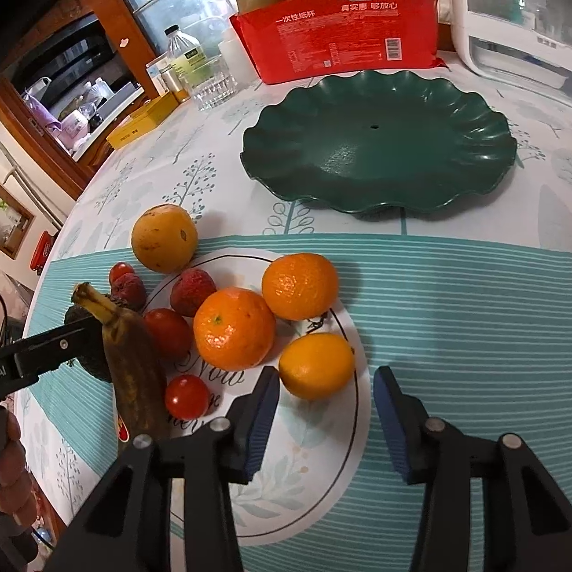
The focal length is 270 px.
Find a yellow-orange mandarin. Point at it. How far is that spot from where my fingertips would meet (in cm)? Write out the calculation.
Where the fingertips would meet: pixel (328, 376), depth ≈ 12.9 cm
Yellow-orange mandarin: pixel (317, 365), depth ≈ 11.6 cm
Forward = object depth - fingertip depth = 11.6 - 12.9 = -1.3 cm
Right of the fingertips ≈ -0.5 cm
Down from the fingertips ≈ -0.9 cm
Total distance = sqrt(forward^2 + right^2 + down^2) = sqrt((-1.3)^2 + (-0.5)^2 + (-0.9)^2) = 1.7 cm
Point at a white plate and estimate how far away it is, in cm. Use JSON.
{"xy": [352, 445], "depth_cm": 12.4}
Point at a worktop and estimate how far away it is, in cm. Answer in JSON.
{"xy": [523, 352], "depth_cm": 12.1}
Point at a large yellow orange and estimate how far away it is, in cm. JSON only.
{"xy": [165, 238], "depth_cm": 15.7}
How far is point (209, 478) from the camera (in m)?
0.052
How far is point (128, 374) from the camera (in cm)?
11.3
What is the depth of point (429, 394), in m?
0.126
